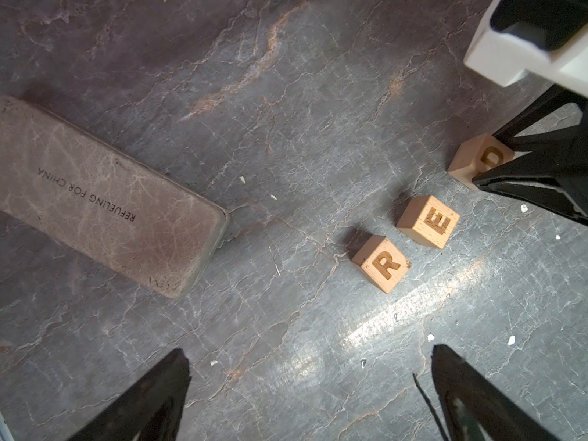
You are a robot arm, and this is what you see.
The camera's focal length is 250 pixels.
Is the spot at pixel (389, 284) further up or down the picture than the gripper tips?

up

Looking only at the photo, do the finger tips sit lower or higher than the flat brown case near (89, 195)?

lower

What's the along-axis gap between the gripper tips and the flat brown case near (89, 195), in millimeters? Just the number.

93

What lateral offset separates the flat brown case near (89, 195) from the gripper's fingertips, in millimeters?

left by 148

